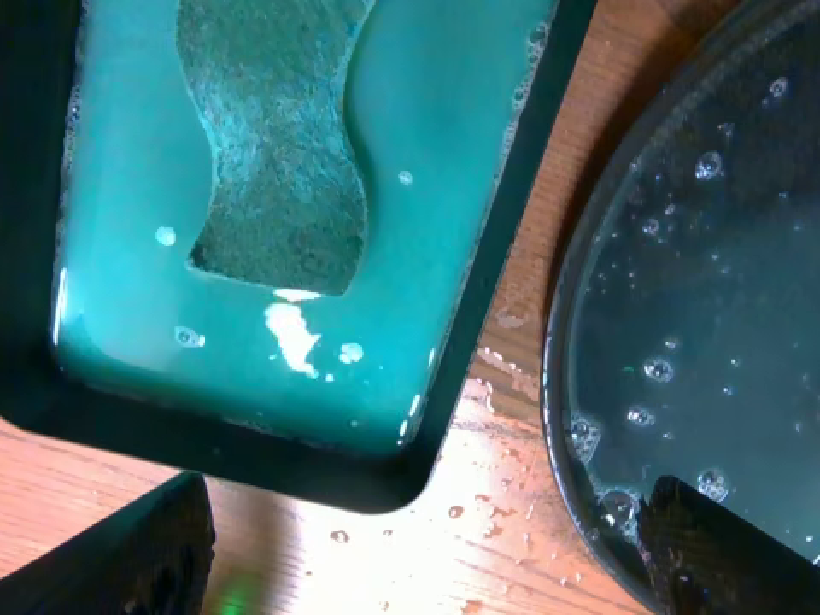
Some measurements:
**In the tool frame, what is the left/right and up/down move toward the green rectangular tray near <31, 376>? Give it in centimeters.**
It's 17.0 cm to the left and 6.0 cm down in the gripper's frame.

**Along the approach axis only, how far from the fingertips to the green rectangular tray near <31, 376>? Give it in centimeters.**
Approx. 12.9 cm.

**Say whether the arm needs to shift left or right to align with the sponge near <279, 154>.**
Left, no doubt.

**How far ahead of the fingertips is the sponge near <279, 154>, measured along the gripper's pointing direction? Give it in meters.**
I'd say 0.151 m.

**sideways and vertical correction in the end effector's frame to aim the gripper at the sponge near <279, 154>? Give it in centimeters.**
To center the sponge near <279, 154> on the tool axis, the gripper moves 5.7 cm to the left and 3.0 cm up.

